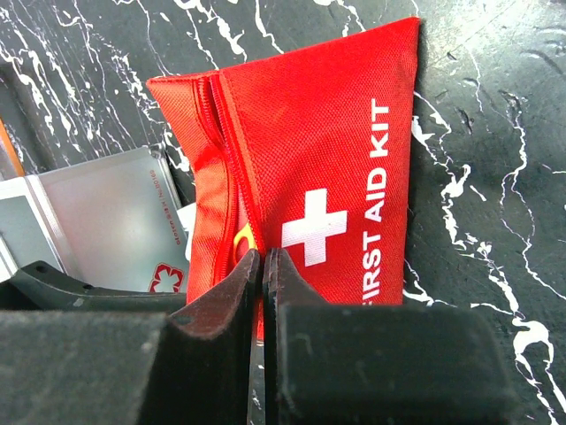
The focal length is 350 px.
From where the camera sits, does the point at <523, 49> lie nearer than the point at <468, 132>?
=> Yep.
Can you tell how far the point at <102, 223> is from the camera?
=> Roughly 10.8 in.
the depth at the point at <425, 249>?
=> Roughly 8.7 in.
